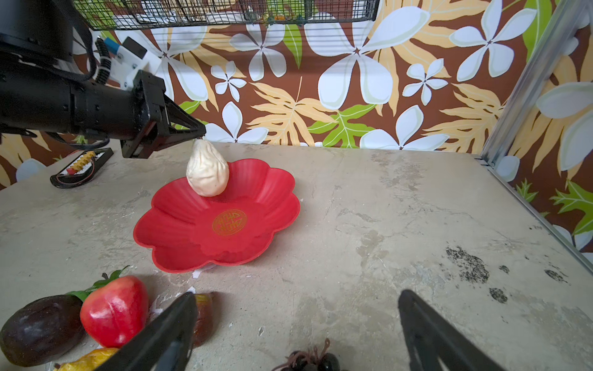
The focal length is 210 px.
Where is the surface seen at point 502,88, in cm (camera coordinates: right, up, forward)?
(47.9, 21.0, 48.5)

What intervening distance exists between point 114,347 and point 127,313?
0.104 ft

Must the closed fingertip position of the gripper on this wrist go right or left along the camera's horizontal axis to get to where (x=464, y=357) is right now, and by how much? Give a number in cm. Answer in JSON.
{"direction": "right", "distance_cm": 4.9}

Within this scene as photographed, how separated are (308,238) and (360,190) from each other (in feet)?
0.537

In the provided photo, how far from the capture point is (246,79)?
567mm

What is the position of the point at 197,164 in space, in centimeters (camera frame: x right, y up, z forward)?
(-15.3, 2.9, 32.3)

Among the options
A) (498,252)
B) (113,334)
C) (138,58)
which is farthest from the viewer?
(498,252)

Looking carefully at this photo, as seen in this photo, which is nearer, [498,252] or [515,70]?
[498,252]

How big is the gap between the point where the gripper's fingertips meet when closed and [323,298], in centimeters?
20.0

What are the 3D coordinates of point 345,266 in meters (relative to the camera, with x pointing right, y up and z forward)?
(0.072, -0.112, 0.303)

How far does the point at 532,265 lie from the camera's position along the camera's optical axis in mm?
296

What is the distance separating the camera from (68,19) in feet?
0.644

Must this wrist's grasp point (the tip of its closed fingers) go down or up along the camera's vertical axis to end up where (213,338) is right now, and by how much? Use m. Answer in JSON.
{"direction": "down", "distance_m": 0.115}

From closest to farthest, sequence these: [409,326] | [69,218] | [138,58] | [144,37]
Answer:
[409,326] < [138,58] < [69,218] < [144,37]

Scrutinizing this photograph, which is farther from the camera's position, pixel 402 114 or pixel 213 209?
pixel 402 114

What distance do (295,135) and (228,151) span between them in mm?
202

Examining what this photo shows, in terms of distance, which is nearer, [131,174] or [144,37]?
[131,174]

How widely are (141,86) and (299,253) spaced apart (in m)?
0.291

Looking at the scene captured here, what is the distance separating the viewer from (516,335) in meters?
0.232

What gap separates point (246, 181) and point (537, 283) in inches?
18.47

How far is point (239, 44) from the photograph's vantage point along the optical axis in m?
0.523

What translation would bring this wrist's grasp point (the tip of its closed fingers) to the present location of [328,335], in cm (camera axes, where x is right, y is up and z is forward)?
(3.8, -11.1, 14.4)

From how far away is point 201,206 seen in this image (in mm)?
401

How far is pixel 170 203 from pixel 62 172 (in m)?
0.355

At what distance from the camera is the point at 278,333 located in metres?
0.242

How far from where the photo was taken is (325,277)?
292 millimetres

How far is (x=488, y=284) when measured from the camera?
0.277m
